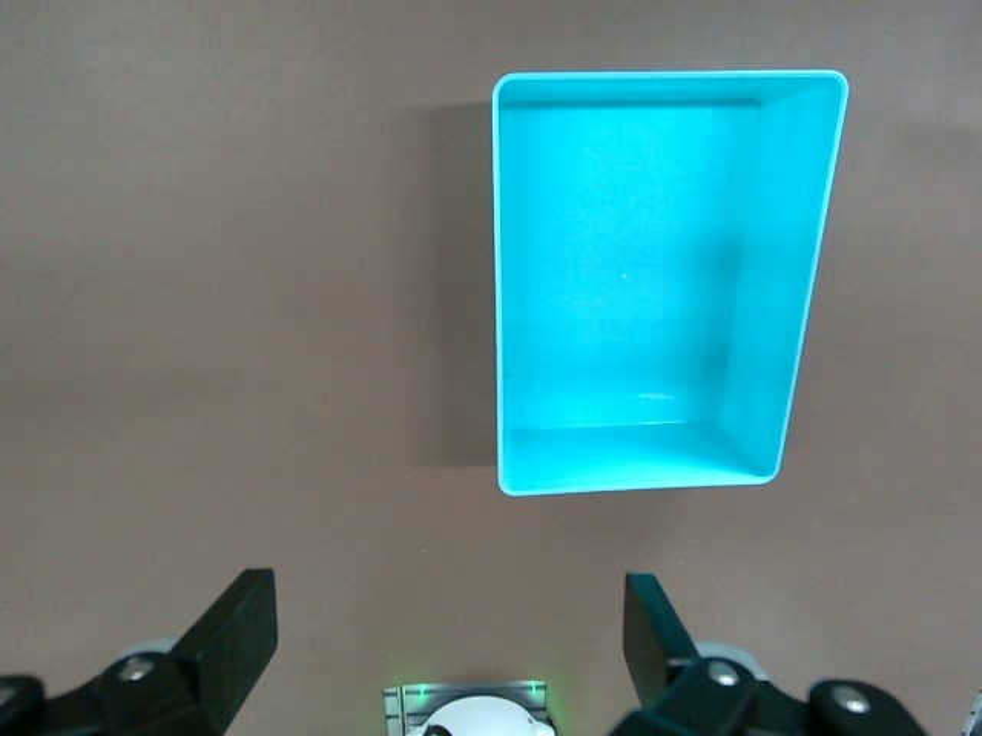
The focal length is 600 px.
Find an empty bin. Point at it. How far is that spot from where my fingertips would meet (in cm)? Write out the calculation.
Where the fingertips would meet: pixel (455, 586), depth ≈ 16.4 cm
Empty bin: pixel (629, 276), depth ≈ 54.1 cm
Forward = object depth - fingertip depth = 54.1 - 16.4 = 37.7 cm
Right of the fingertips ≈ 13.4 cm
Down from the fingertips ≈ -14.5 cm
Total distance = √(forward² + right² + down²) = √(37.7² + 13.4² + (-14.5)²) = 42.6 cm
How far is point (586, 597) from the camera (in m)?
0.668
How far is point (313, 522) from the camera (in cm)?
61.3
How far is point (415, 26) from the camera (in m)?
0.459
